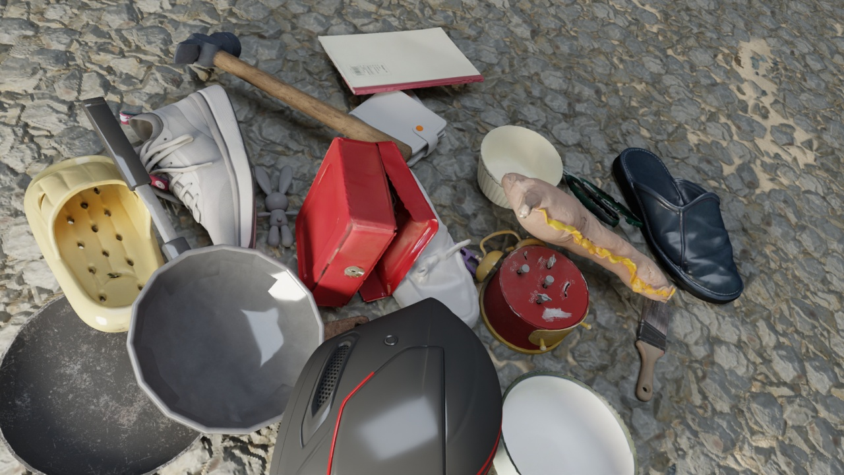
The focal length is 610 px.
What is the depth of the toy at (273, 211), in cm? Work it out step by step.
Edge pixels: (282, 167), (289, 247)
Physical span across the line of sight: about 9.6 cm
Apparent span = sqrt((289 - 282)^2 + (247 - 167)^2) = 80 px
Depth = focal length * physical span / apparent span = 610 * 9.6 / 80 = 73.2 cm
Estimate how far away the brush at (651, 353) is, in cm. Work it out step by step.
Edge pixels: (655, 300), (645, 401)
Physical span across the line of sight: about 12.7 cm
Apparent span = sqrt((655 - 645)^2 + (401 - 300)^2) = 101 px
Depth = focal length * physical span / apparent span = 610 * 12.7 / 101 = 76.7 cm
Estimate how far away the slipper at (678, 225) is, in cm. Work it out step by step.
Edge pixels: (645, 149), (722, 303)
Physical span across the line of sight: about 24.2 cm
Apparent span = sqrt((722 - 645)^2 + (303 - 149)^2) = 172 px
Depth = focal length * physical span / apparent span = 610 * 24.2 / 172 = 85.8 cm
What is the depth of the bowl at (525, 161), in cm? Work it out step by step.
Edge pixels: (477, 167), (563, 167)
Physical span across the line of sight: about 11.7 cm
Apparent span = 563 - 477 = 86 px
Depth = focal length * physical span / apparent span = 610 * 11.7 / 86 = 83.0 cm
